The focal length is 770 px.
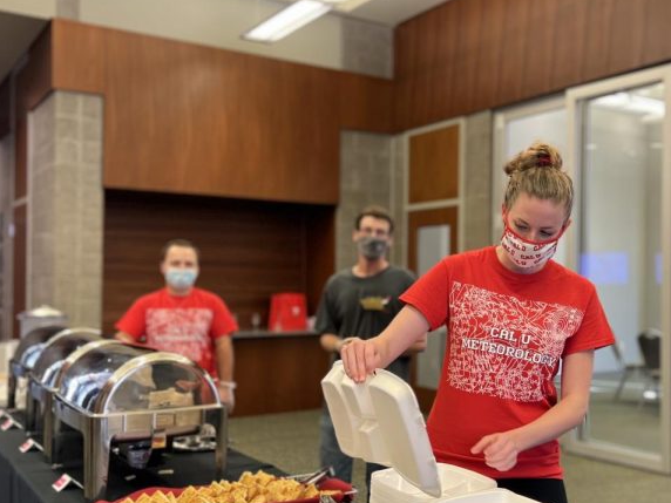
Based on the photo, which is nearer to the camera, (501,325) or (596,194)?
(501,325)

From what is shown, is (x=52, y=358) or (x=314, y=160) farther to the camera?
(x=314, y=160)

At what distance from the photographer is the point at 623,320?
5.71 m

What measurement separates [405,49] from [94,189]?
340cm

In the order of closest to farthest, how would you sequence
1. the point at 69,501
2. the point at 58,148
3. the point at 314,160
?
the point at 69,501 < the point at 58,148 < the point at 314,160

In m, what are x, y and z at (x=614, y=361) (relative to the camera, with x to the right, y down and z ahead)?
(2.12, 0.84, 5.67)

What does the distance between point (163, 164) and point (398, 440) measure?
6.01m

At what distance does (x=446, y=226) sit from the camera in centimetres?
719

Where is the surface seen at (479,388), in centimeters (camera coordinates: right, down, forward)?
(33, 31, 173)

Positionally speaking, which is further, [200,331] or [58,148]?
[58,148]

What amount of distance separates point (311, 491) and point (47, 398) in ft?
3.76

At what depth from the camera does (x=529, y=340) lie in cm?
170

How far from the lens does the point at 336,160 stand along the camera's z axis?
7.83 m

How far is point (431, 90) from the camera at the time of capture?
750cm

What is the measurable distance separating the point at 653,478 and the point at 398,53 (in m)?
4.95

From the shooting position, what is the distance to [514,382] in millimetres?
1700

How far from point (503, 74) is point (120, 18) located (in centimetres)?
334

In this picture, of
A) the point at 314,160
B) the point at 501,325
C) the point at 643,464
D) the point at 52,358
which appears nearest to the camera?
the point at 501,325

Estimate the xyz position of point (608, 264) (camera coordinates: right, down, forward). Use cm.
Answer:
(211, 10, 581)

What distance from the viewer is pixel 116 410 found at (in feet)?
7.32

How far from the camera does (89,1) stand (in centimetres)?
673

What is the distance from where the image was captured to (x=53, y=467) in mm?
2507

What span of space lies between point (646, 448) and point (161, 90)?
4.99 meters
